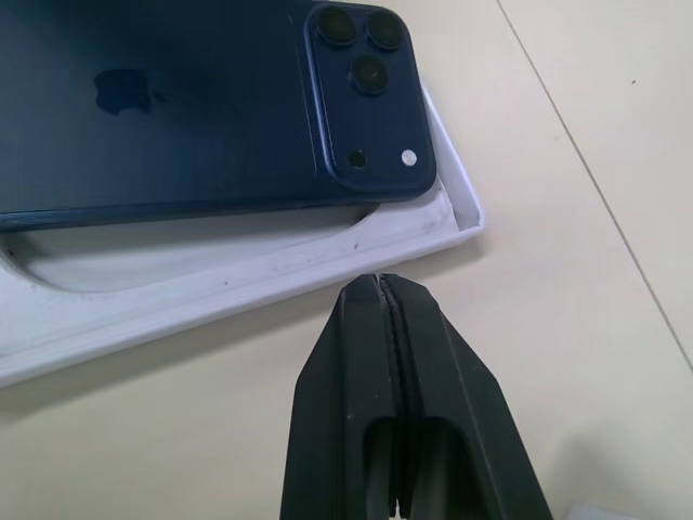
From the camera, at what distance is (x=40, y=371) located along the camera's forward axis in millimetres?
118

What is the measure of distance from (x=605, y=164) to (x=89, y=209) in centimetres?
23.8

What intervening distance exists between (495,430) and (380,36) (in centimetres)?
16.1

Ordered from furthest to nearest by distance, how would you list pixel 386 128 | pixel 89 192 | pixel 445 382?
pixel 386 128, pixel 89 192, pixel 445 382

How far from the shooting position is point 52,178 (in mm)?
118

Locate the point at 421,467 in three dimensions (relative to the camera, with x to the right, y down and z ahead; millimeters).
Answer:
(12, 30, 61)

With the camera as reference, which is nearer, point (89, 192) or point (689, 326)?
point (89, 192)

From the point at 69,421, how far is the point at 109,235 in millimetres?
59

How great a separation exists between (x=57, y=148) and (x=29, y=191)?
0.046 ft

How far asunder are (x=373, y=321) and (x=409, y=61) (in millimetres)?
143

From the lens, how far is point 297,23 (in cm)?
16.3

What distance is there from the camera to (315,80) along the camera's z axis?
0.157 m

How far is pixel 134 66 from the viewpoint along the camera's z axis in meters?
0.137

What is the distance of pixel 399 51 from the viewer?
0.177 metres

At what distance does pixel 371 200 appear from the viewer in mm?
159

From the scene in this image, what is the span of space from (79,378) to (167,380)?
2.6 cm

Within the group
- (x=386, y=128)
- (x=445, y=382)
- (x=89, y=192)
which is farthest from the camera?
(x=386, y=128)

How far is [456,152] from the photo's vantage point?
0.182 meters

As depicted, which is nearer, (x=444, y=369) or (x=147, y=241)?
(x=444, y=369)

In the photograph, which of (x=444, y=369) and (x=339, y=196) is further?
(x=339, y=196)

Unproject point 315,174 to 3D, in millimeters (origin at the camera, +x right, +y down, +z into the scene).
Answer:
(-9, -29, 147)

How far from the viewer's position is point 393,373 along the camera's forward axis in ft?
0.213

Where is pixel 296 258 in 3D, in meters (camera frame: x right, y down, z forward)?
(-0.015, 0.000, 0.146)
